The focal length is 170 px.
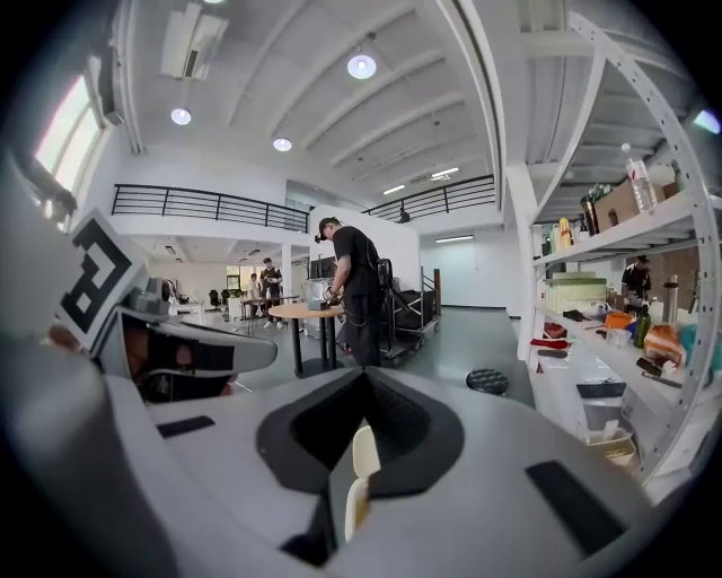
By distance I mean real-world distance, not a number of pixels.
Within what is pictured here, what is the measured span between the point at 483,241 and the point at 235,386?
257.74 inches

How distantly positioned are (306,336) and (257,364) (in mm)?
3509

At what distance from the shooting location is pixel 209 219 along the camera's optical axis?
3.972 meters

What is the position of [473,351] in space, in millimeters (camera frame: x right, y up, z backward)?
(1636, -979, -2157)

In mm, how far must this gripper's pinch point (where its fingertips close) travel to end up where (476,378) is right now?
1559

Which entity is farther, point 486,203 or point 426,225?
point 426,225

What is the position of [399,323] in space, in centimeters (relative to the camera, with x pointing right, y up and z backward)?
(67.6, -67.8, -292.7)

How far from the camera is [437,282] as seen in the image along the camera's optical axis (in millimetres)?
4853

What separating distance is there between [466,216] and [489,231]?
1065 millimetres

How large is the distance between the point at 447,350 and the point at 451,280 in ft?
12.636

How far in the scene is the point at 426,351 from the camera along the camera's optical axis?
237.3cm

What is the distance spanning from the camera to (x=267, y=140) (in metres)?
4.062

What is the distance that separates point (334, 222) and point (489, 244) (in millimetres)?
5062

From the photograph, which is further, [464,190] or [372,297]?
[464,190]

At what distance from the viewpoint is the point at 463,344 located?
2449 mm

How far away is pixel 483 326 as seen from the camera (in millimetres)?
3300

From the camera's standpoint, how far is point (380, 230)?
3.888m

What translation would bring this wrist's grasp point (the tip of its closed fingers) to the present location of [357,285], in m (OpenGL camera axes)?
(-0.031, 0.051, -1.388)

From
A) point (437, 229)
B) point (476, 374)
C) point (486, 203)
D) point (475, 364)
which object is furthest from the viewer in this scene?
point (437, 229)

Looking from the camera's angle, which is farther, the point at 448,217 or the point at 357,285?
the point at 448,217

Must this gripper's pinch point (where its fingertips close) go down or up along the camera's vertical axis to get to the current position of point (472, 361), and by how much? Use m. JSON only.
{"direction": "down", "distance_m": 0.931}

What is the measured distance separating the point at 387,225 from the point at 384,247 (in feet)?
1.826

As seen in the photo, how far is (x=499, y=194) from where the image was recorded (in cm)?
275.4

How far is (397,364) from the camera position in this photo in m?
2.018

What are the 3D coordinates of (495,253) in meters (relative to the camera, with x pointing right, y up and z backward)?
(4.094, 0.957, -4.399)

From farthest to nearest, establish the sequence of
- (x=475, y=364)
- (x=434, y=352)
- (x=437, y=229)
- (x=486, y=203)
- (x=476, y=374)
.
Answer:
1. (x=437, y=229)
2. (x=486, y=203)
3. (x=434, y=352)
4. (x=475, y=364)
5. (x=476, y=374)

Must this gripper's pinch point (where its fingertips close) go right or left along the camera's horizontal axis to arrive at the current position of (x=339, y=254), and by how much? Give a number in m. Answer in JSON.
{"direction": "left", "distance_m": 0.195}
